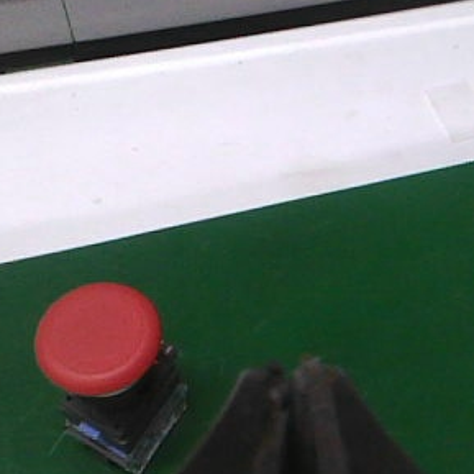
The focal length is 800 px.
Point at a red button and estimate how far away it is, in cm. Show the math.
Location: (97, 340)
Edges: (34, 347), (161, 331)
Size in the image = sqrt((161 - 34)^2 + (347 - 331)^2) = 128 px
Real size ≈ 3.8 cm
Distance from the camera = focal length * real size / size in the image = 800 * 3.8 / 128 = 23.8 cm
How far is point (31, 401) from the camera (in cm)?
31.1
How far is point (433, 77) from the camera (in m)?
0.51
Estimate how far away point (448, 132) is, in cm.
48.0
